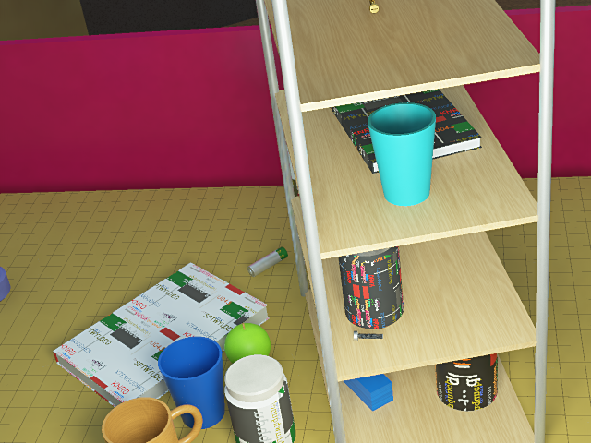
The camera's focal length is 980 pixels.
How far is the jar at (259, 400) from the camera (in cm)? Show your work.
Physical size: about 7.1 cm
Edge pixels: (228, 406), (289, 396)
Apparent size = sqrt((289 - 228)^2 + (406 - 396)^2) = 62 px
Depth = focal length * physical size / apparent size = 980 * 7.1 / 62 = 112.2 cm
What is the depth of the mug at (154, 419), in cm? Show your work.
Physical size: about 11.3 cm
Edge pixels: (104, 419), (201, 419)
Apparent size = 201 - 104 = 97 px
Depth = focal length * physical size / apparent size = 980 * 11.3 / 97 = 114.2 cm
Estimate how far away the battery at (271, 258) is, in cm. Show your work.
Physical size: about 6.7 cm
Edge pixels: (248, 272), (285, 251)
Apparent size = sqrt((285 - 248)^2 + (272 - 251)^2) = 43 px
Depth = focal length * physical size / apparent size = 980 * 6.7 / 43 = 152.7 cm
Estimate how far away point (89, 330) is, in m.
1.369
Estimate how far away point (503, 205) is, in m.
0.965
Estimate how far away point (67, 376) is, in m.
1.332
